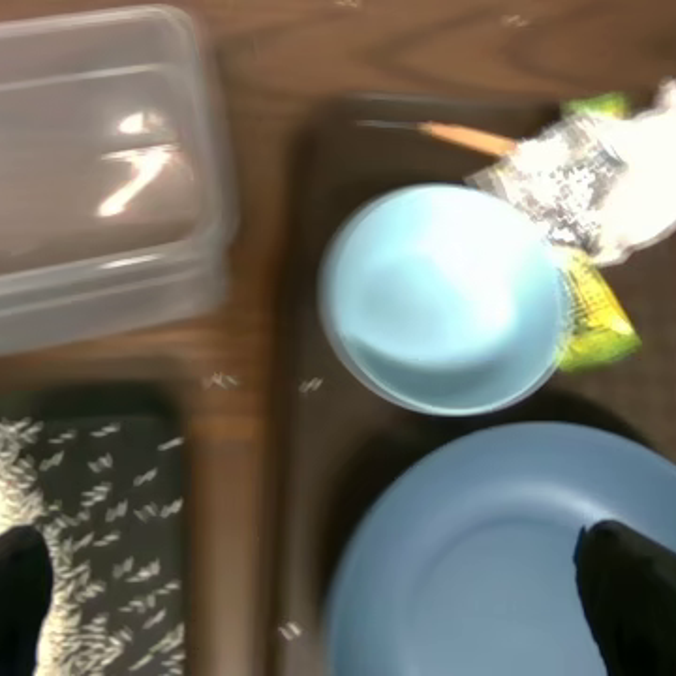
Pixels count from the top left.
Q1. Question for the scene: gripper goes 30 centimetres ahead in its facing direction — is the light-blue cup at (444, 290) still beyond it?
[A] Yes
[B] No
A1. [B]

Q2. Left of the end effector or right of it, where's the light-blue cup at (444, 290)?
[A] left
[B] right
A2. [B]

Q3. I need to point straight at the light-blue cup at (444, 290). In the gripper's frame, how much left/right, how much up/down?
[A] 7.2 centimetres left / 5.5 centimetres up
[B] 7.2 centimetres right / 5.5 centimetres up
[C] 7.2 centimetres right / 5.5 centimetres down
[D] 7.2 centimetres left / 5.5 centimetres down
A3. [C]

